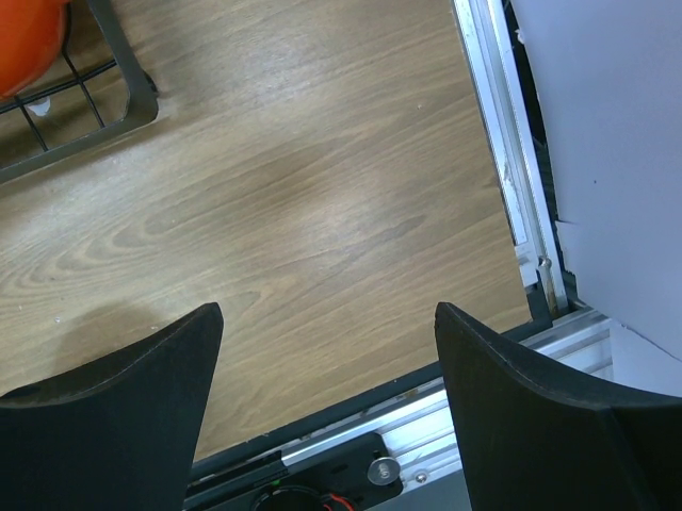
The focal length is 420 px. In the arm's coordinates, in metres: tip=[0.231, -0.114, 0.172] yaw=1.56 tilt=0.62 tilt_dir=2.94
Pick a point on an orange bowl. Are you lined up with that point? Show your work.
Orange bowl: at (32, 23)
Spot straight below the gripper: (304, 227)
Offset right in the picture ≈ -0.132 m
Offset up in the picture ≈ 0.118 m
Picture right, in the arm's axes = (cos(yaw), sin(yaw)) = (cos(1.56), sin(1.56)) = (0.011, 1.000)
Picture up, in the arm's axes = (-sin(yaw), cos(yaw)) = (-1.000, 0.011)
Move = offset right × picture right + offset up × picture up = -0.132 × (0.011, 1.000) + 0.118 × (-1.000, 0.011) = (-0.119, -0.131) m
Goal = tip + move = (0.231, -0.114) + (-0.119, -0.131) = (0.112, -0.245) m
Distance to move = √((-0.119)² + (-0.131)²) = 0.177 m
Lined up (within 0.02 m)? 0.177 ≥ 0.02, so no
